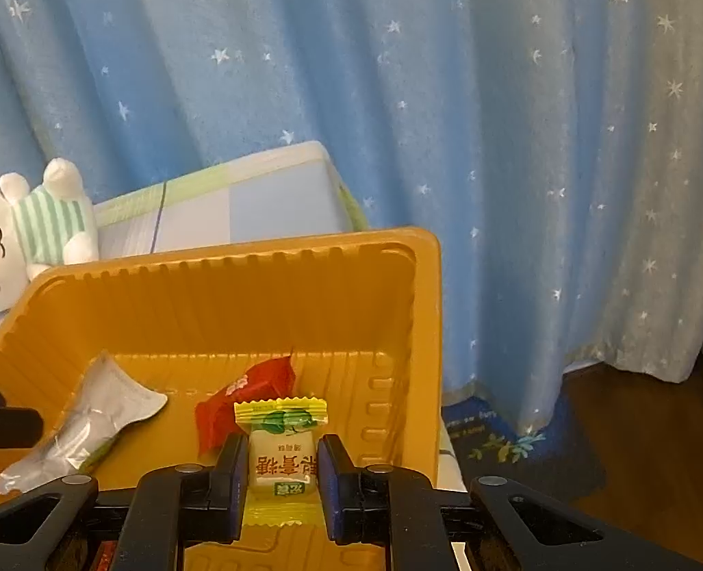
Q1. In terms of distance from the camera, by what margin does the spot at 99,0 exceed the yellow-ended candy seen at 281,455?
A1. around 37.5 centimetres

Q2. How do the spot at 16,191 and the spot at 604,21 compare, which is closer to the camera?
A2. the spot at 16,191

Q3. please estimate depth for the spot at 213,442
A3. around 24.7 centimetres

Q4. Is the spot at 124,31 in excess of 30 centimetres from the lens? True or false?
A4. true

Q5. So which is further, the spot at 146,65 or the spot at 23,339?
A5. the spot at 146,65

